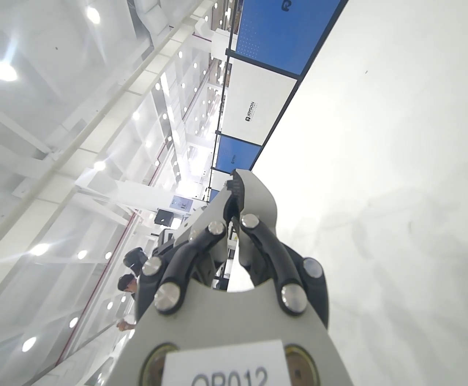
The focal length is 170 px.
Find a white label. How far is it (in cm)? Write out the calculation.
Location: (225, 361)
Edge pixels: (164, 362), (286, 362)
Size in the image = 286 - 164 = 122 px
Physical size: about 3.6 cm
Depth = focal length * physical size / size in the image = 170 * 3.6 / 122 = 5.0 cm
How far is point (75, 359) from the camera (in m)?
4.579
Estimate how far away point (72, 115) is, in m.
3.824
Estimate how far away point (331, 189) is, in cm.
19.1
